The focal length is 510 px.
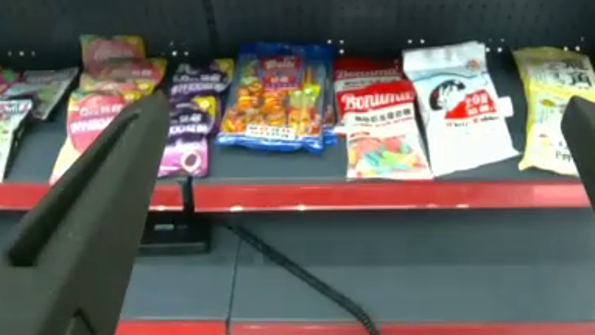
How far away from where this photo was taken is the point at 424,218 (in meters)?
1.12

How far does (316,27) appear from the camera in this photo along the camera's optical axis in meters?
0.87

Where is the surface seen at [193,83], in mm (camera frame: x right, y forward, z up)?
(-172, 856, 140)

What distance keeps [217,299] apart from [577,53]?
0.82 meters

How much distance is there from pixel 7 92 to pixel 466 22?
0.79m

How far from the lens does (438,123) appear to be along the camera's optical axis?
0.75m

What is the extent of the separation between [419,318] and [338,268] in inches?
7.34

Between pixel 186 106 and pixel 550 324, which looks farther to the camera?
pixel 550 324

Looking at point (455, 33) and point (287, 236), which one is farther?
point (287, 236)

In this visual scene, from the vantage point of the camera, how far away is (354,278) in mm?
1054

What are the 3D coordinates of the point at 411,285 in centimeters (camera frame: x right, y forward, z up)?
(23.0, 103.6, -23.9)

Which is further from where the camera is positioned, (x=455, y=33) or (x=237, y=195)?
(x=455, y=33)

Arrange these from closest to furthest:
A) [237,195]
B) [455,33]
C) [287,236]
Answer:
[237,195] < [455,33] < [287,236]

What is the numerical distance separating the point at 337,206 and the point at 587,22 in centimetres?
54.5

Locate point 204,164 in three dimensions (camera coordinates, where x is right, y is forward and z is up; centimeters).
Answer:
(-13.4, 75.1, 0.5)

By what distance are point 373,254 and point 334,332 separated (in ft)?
0.57

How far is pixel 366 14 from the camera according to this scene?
843mm

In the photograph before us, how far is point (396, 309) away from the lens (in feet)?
3.32

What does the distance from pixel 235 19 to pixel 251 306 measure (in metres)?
0.55

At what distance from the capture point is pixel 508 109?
2.539 feet

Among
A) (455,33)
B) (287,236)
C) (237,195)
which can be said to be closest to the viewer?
(237,195)

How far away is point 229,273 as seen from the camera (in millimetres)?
1074

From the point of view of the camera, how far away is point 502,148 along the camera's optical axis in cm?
73.5
